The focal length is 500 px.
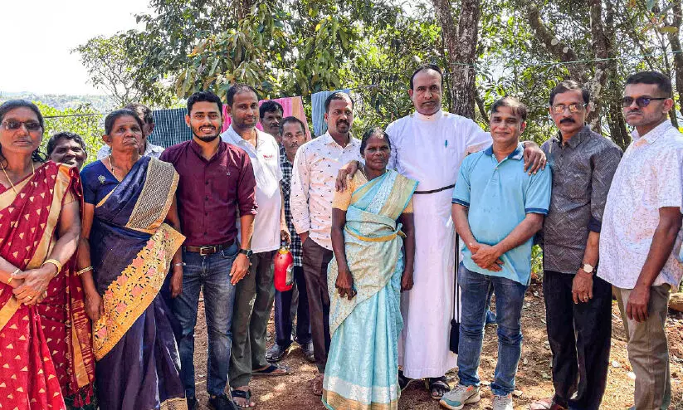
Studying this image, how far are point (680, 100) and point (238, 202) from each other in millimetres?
6020

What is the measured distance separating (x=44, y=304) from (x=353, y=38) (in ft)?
16.5

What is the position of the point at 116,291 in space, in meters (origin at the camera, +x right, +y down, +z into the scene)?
(-1.29, 0.50, 2.89)

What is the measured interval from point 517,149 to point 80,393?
2.98m

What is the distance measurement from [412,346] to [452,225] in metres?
0.91

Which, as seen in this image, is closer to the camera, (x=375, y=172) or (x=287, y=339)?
(x=375, y=172)

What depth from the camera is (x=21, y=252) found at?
8.45ft

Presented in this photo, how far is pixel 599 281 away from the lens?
2945 mm

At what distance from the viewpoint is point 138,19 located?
9.42 m

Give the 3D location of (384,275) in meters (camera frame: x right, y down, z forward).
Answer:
(0.28, 0.46, 3.24)

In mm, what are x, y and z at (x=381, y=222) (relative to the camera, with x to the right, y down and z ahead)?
(255, 109, 3227)

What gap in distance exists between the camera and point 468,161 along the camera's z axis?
10.9 ft

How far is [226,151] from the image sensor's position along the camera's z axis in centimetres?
328

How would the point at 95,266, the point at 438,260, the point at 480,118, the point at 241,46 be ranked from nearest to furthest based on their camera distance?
the point at 95,266, the point at 438,260, the point at 241,46, the point at 480,118

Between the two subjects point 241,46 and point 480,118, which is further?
point 480,118

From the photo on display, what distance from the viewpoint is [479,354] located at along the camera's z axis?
134 inches

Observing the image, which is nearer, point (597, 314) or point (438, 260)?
point (597, 314)

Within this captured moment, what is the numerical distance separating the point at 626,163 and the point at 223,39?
16.0ft

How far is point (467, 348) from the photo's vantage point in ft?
11.1

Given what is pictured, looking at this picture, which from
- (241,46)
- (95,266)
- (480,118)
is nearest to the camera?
(95,266)

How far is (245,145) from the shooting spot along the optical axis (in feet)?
12.4

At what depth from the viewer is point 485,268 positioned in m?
3.18

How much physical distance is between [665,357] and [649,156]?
1069 mm
